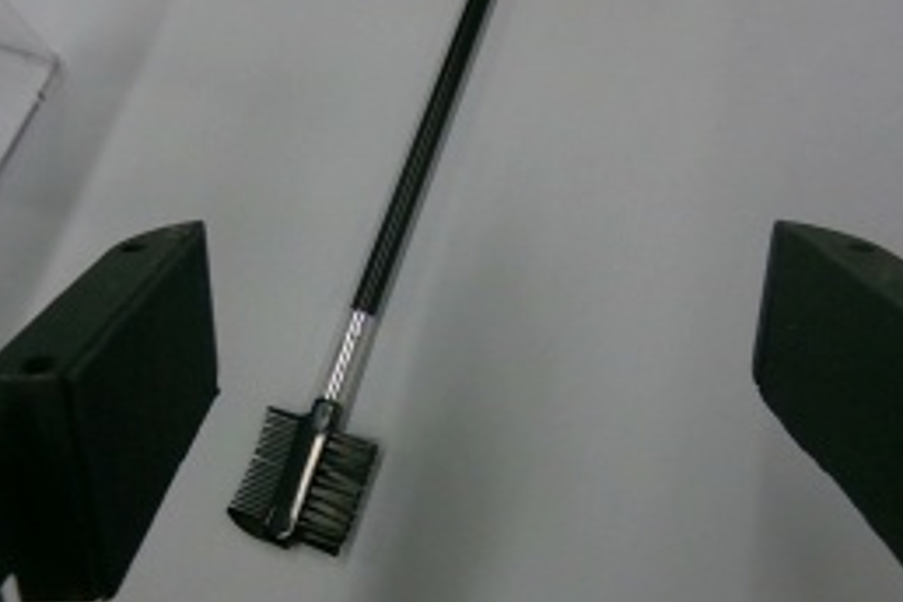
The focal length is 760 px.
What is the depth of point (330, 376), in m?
0.165
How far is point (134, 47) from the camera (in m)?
0.207
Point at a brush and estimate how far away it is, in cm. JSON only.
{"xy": [295, 505], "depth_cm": 15.2}
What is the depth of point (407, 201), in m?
0.179
